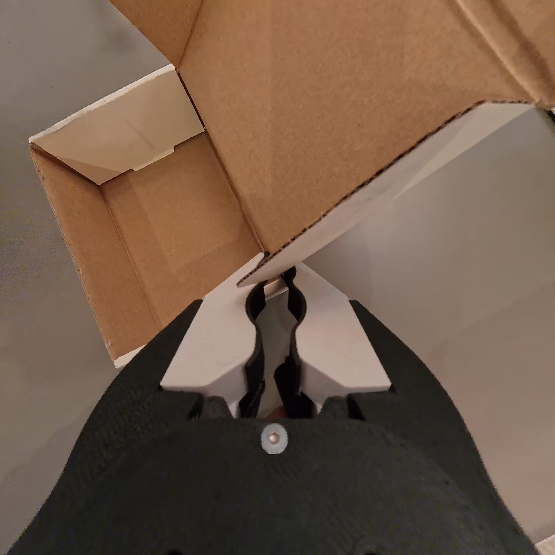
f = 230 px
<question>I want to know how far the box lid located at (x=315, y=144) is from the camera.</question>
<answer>About 9.7 centimetres.</answer>
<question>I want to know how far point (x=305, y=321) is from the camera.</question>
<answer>About 8.5 centimetres.</answer>
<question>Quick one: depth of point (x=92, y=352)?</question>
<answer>About 18.4 centimetres.</answer>
